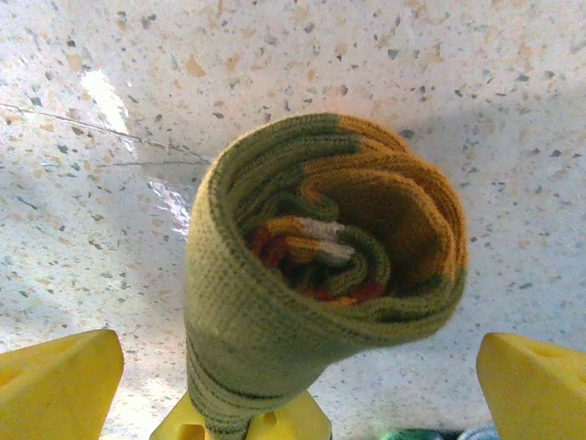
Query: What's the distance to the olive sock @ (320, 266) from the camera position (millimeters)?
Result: ~91 mm
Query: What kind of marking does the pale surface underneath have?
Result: It is speckled with small brown, tan and grey chips.
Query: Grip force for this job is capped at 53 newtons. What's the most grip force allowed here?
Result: 53 newtons
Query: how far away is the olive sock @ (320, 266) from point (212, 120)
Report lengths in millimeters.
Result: ~50 mm
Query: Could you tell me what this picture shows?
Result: A rolled-up, multicoloured knitted item, mostly olive green, stands between yellow gripper parts above a speckled floor.
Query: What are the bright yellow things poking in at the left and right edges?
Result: Parts of the gripper
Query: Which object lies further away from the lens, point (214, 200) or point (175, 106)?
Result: point (175, 106)
